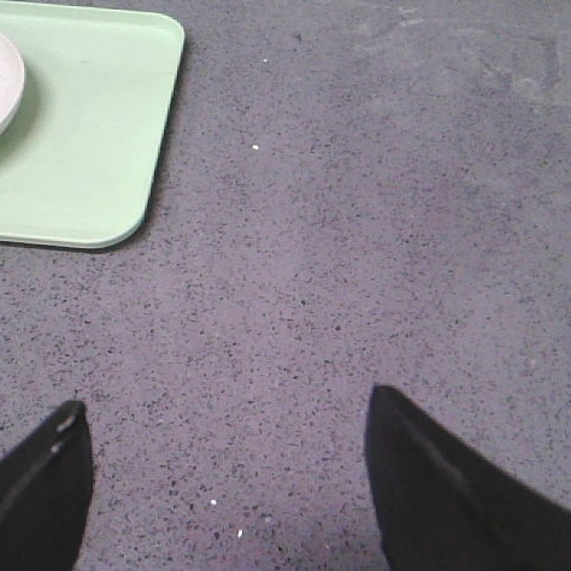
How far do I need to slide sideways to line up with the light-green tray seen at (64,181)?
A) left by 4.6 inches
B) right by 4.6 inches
A

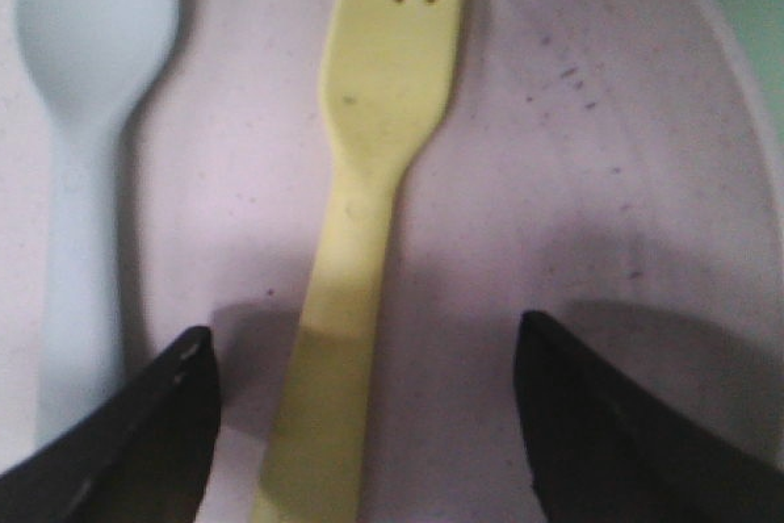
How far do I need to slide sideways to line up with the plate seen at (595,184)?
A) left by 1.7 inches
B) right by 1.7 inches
B

